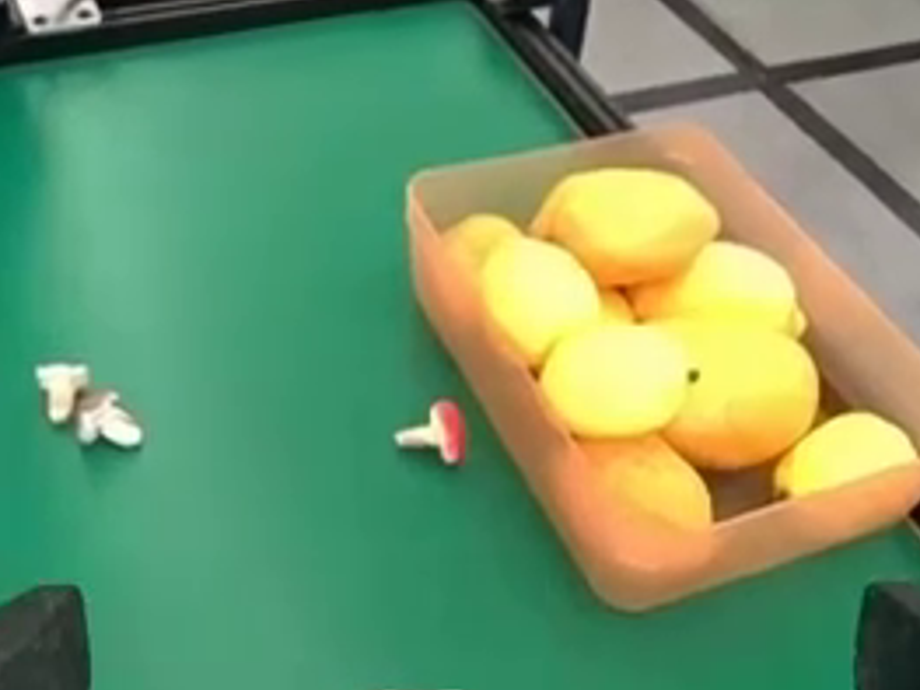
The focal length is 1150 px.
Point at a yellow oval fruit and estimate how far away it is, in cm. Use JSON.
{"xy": [610, 380], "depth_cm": 48.4}
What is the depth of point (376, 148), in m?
0.73
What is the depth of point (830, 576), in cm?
52.6
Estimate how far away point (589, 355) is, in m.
0.49
